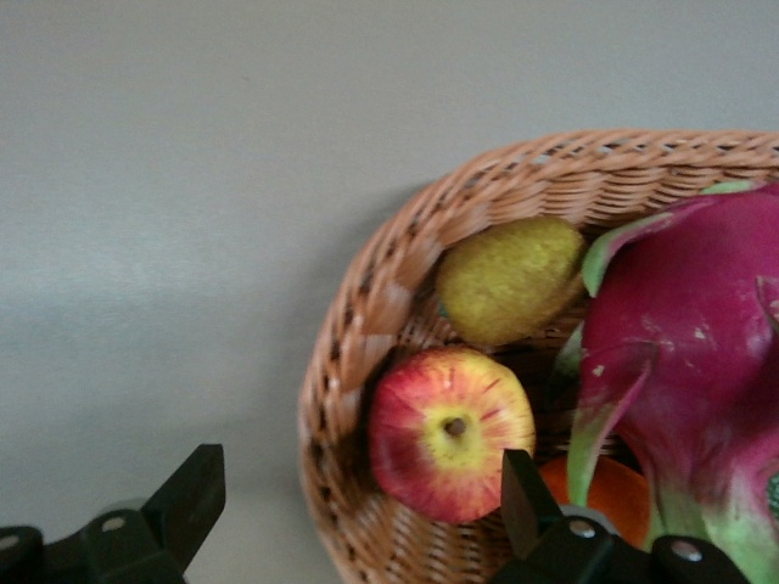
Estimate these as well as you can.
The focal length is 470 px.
Prompt: how far left-right is the pear-like fruit located at (511, 278) relative to the hand
Report lengths in mm. Use a full sentence.
Response: The lateral move that lines the hand up with the pear-like fruit located at (511, 278) is 57 mm right.

Prompt: Along the approach vector, what's the offset from the TCP to the pear-like fruit located at (511, 278) (mm)? Use a full sentence.
Response: For the fingertips to be even with the pear-like fruit located at (511, 278), the arm must advance 28 mm.

